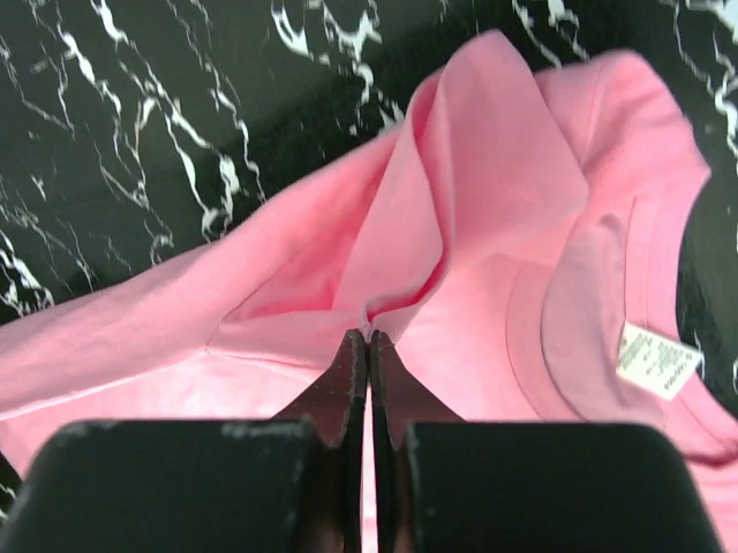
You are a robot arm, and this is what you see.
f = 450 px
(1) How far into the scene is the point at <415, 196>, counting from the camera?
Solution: ~186mm.
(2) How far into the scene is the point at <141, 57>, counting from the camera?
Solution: ~262mm.
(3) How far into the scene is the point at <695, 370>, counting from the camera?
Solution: ~231mm.
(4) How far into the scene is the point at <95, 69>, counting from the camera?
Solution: ~274mm.
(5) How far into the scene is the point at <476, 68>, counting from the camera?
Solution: ~197mm.
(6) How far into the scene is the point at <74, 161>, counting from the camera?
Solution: ~306mm.
